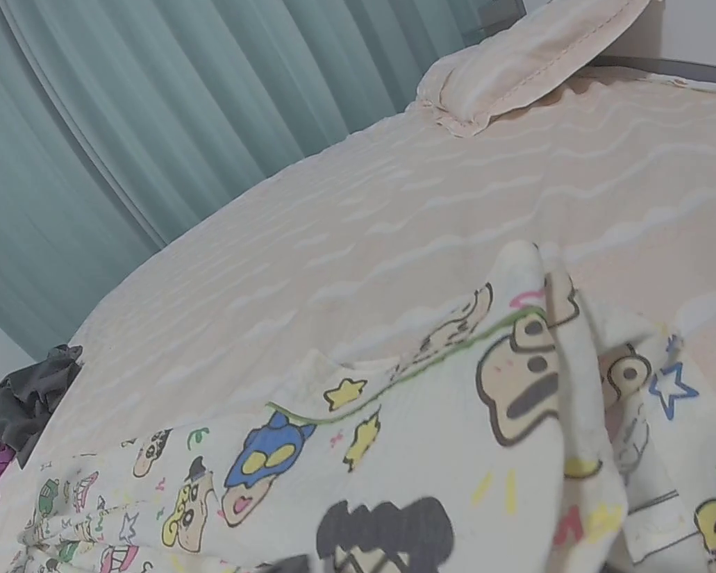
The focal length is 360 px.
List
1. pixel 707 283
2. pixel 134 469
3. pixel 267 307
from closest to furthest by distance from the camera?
1. pixel 707 283
2. pixel 134 469
3. pixel 267 307

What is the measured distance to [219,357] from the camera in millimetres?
318

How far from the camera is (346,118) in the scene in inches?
56.80

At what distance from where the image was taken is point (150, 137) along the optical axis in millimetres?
1490

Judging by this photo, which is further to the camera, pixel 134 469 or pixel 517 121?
pixel 517 121

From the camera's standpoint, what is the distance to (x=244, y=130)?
4.860 ft

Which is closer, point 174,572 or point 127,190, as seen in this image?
point 174,572

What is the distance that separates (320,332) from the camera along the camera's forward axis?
0.26 meters

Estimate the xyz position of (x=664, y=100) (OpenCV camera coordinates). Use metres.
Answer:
(0.369, -0.268, 0.350)

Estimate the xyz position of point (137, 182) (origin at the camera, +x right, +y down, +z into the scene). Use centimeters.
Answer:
(-101.4, -51.1, 159.2)

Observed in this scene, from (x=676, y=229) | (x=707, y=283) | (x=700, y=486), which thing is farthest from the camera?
(x=676, y=229)

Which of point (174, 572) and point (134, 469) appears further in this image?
point (134, 469)

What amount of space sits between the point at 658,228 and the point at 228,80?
1.60 meters

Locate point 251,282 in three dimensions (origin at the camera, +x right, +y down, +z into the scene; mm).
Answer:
(-124, -7, 430)

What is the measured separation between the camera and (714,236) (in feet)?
0.46

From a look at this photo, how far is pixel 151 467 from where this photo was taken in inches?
8.67

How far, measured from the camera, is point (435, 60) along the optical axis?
137.3cm

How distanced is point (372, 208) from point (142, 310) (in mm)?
572

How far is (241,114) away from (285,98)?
0.617 feet

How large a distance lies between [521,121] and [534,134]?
87 millimetres

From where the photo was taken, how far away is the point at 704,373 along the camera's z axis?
0.09 metres

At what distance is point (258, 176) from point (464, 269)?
4.945 feet

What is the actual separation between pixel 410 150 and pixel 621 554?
1.938 feet
